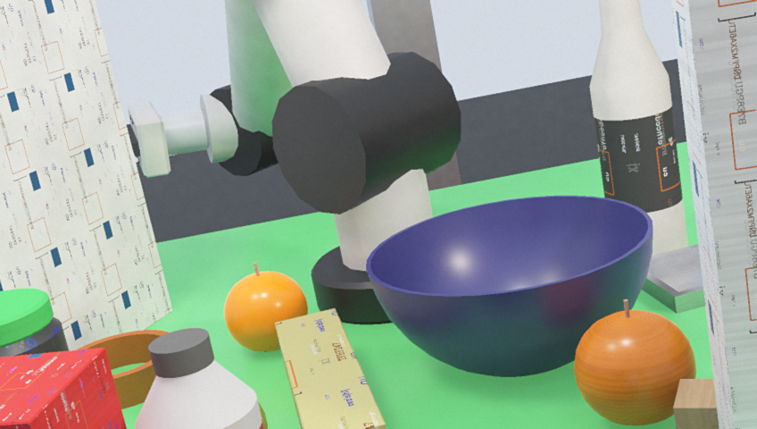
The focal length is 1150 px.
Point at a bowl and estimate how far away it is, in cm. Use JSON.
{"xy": [509, 262], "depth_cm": 84.8}
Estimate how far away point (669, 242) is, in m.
0.895
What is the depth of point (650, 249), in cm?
72.5
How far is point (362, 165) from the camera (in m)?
0.831
